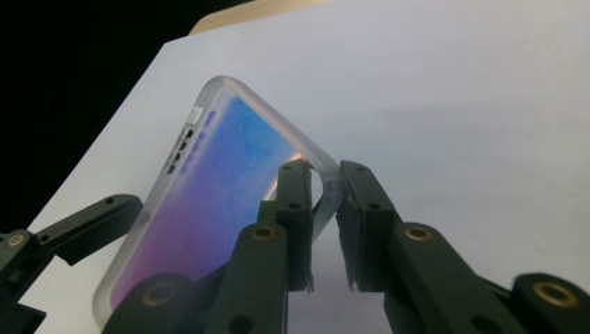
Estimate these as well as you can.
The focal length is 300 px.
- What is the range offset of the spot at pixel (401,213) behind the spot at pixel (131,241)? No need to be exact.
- 28 millimetres
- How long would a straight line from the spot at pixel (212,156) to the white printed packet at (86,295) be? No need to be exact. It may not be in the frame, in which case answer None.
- None
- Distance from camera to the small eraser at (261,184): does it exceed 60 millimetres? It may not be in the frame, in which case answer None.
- None
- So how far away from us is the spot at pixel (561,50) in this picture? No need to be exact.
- 194 millimetres
